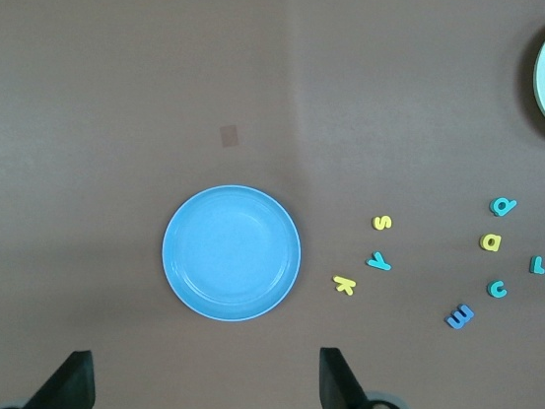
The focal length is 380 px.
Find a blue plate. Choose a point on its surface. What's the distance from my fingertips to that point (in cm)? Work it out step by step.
Where the fingertips would meet: at (208, 356), depth ≈ 16.4 cm
Blue plate: at (231, 249), depth ≈ 56.2 cm
Ahead = object depth - fingertip depth = 56.2 - 16.4 = 39.8 cm
Right of the fingertips ≈ 0.8 cm
Down from the fingertips ≈ -0.7 cm
Straight-line distance = √(ahead² + right² + down²) = √(39.8² + 0.8² + (-0.7)²) = 39.8 cm
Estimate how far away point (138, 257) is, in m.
0.569
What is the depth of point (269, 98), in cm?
55.0
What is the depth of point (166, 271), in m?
0.545
